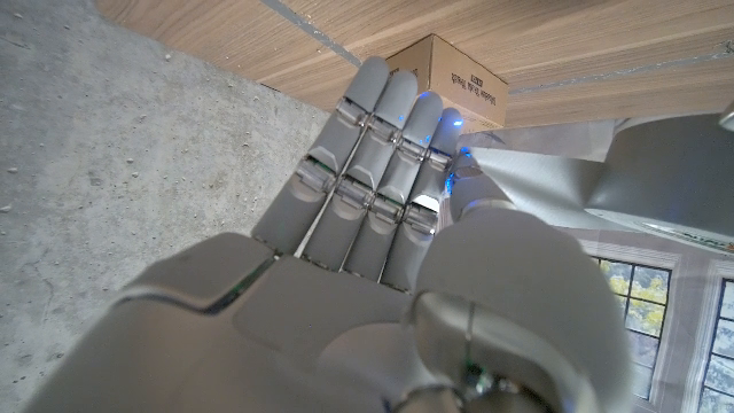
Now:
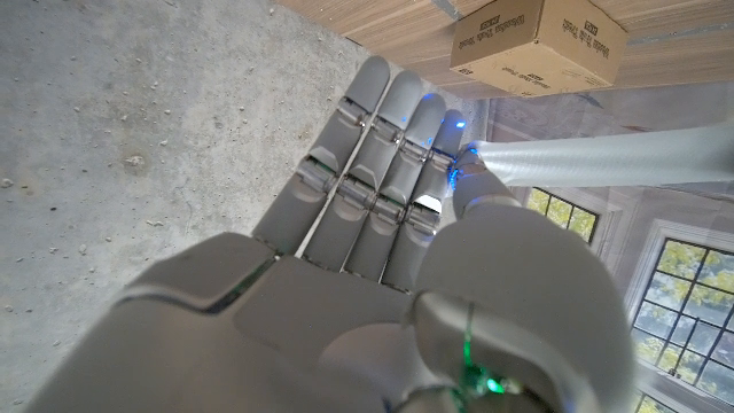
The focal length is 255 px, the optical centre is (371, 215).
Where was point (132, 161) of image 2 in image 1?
out of view
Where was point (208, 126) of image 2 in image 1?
[79, 184]
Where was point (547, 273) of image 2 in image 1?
on the gripper
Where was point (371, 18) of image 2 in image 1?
[281, 67]
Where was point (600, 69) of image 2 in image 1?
[490, 114]
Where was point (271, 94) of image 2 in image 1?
[170, 143]
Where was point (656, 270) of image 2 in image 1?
hidden
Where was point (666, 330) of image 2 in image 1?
hidden
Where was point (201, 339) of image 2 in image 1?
on the gripper
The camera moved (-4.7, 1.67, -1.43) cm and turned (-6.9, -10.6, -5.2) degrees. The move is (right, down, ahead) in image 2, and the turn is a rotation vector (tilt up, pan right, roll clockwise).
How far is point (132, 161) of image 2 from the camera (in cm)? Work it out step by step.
In image 1: out of view, so can't triangulate
Depth ≈ 34.0 cm
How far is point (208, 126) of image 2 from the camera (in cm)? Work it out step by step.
In image 1: (79, 184)
Lens distortion: small
Corrected for the turn = (79, 184) rotated by (6.9, 10.6, 5.2) degrees = (169, 139)
Parallax in x = 169 − 208 = -39 px
Pixels from centre = 169 − 371 = -202 px
Depth = (focal length × move right − pixels from centre × move ahead) ÷ parallax = (255 × (-4.7) − (-202) × (-1.43)) ÷ (-39) = (-1198.5 − 288.86) ÷ (-39) = -1487.36 ÷ (-39) = 38.1 cm
